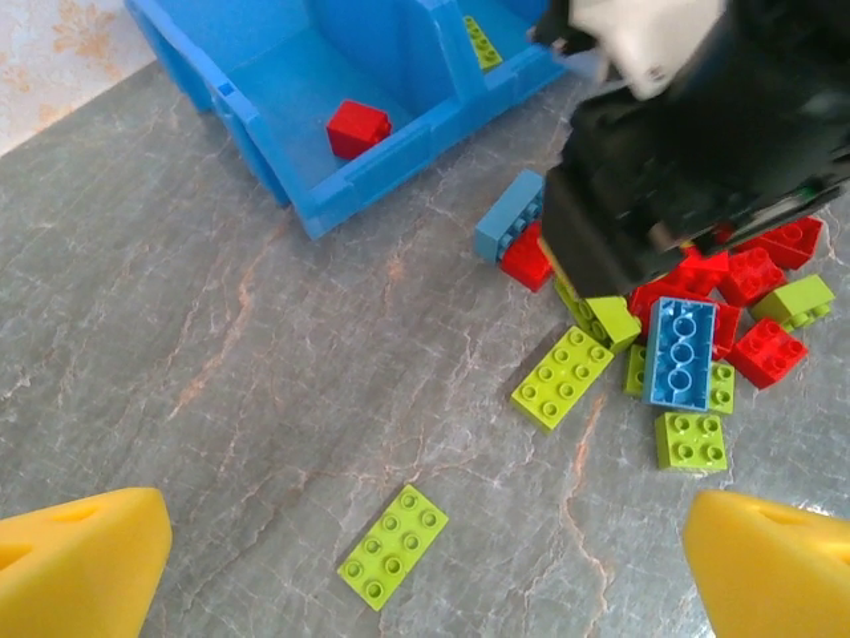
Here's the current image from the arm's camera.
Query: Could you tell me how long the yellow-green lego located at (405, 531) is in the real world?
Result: About 63 millimetres
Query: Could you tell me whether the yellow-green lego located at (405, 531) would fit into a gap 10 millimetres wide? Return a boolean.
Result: False
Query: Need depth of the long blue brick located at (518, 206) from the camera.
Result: About 364 millimetres
